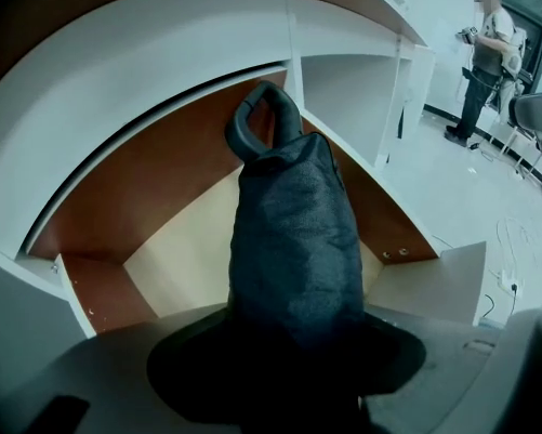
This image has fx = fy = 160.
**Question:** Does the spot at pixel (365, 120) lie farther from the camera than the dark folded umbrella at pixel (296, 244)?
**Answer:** yes

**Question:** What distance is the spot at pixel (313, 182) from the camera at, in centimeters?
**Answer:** The camera is 9.0 centimeters from the spot at pixel (313, 182).

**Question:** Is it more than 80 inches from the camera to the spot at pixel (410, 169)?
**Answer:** no

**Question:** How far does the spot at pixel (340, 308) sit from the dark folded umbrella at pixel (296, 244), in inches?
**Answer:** About 1.6 inches, straight-line.

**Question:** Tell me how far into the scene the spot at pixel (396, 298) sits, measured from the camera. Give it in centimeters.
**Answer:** The camera is 14.5 centimeters from the spot at pixel (396, 298).

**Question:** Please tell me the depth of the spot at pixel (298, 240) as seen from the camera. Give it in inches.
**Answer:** Its depth is about 3.2 inches.

